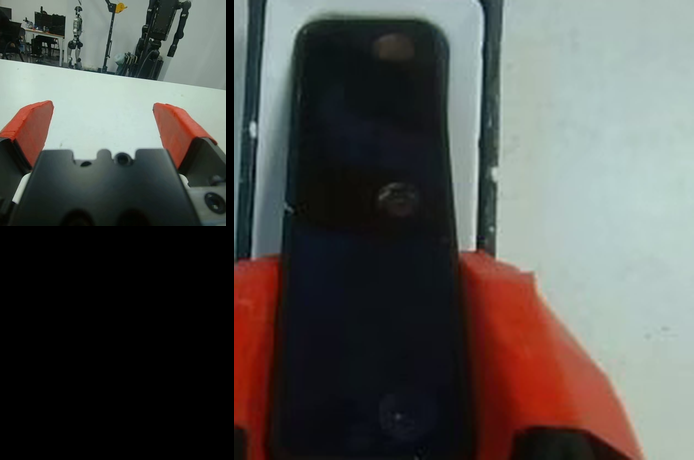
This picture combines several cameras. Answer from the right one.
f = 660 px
Prompt: I want to know how far the box at (252,91) is from the camera. Use inches.
Response: The distance between the camera and the box at (252,91) comes out to 4.9 inches.

Prompt: What depth would a depth sensor at the camera report for the point at (646,243)? Use inches.
Response: The camera is separated from the point at (646,243) by 6.0 inches.

Prompt: Looking at this photo, would you say the point at (305,274) is nearer to the camera than the point at (252,152)? Yes or no?
Response: Yes.

Prompt: how far is it the point at (646,243) to the box at (252,91)
Use inches.
Response: From the point at (646,243) to the box at (252,91) it is 3.5 inches.

